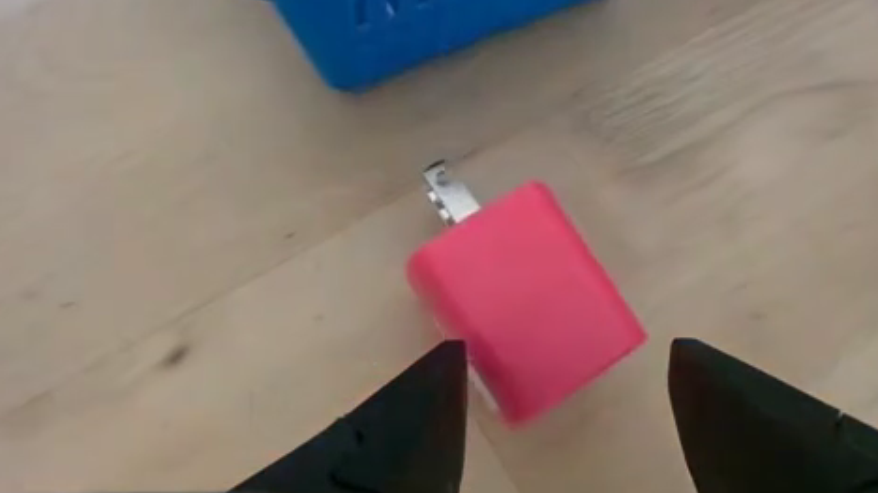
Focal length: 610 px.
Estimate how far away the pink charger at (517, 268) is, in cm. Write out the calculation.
Real size ~ 3.1 cm
Opposite edges: (440, 323), (575, 228)
Size in the image = sqrt((575 - 440)**2 + (323 - 228)**2) = 165 px
Distance from the camera = focal length * real size / size in the image = 610 * 3.1 / 165 = 11.5 cm
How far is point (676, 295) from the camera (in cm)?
14.9
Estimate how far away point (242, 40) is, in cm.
15.7
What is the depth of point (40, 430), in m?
0.12
